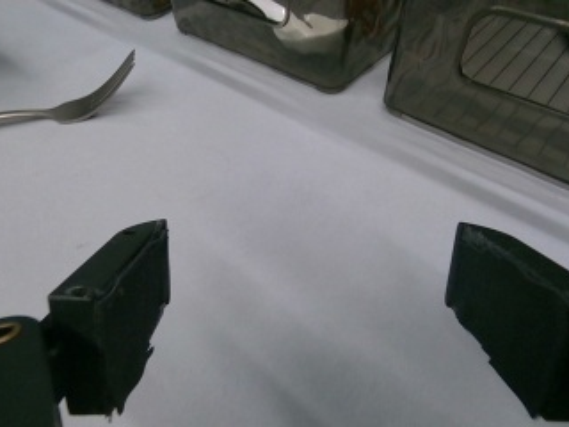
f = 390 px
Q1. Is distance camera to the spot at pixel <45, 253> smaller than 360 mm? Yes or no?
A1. Yes

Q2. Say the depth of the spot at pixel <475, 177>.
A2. 181 mm

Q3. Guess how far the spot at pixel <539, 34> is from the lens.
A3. 259 mm

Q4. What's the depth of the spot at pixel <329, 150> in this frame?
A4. 195 mm

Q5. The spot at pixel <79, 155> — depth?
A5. 202 mm

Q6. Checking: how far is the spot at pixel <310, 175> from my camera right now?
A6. 184 mm

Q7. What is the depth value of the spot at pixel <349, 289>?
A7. 145 mm

